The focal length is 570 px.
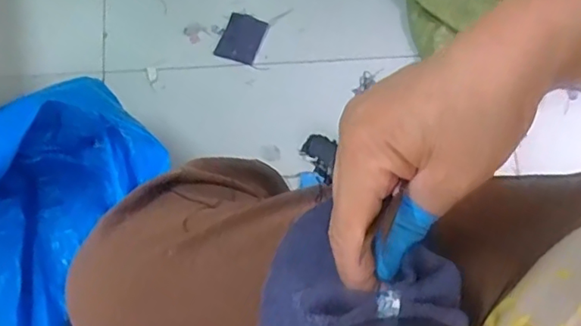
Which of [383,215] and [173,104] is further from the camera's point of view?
[173,104]

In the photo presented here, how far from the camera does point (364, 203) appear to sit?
24.7 centimetres

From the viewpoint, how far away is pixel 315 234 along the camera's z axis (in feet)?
0.954

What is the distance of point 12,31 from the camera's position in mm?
886

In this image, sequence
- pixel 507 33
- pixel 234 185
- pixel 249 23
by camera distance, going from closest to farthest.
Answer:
pixel 507 33
pixel 234 185
pixel 249 23

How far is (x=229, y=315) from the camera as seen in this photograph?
0.314 metres

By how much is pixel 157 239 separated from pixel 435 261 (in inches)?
6.27

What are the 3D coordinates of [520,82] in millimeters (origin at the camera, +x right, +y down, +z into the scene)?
(93, -33, 233)

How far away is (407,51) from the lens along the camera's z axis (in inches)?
35.40

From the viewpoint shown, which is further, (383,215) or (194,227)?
(194,227)

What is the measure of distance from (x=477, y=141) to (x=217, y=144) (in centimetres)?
63.7

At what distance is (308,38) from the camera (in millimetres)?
900

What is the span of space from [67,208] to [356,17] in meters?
0.524

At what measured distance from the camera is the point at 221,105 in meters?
0.863

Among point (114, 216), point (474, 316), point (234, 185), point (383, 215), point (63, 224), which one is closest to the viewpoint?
point (383, 215)

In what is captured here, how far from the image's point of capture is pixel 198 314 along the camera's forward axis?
31.4 centimetres

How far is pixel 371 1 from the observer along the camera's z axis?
3.018 feet

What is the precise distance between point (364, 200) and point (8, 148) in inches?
21.88

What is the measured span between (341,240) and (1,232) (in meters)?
0.681

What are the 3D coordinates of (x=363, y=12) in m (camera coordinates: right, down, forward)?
(0.117, -0.241, 0.915)

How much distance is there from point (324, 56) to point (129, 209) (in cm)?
58.4

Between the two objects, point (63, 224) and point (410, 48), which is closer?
point (63, 224)

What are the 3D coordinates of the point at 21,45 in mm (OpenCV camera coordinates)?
(-417, -183, 882)
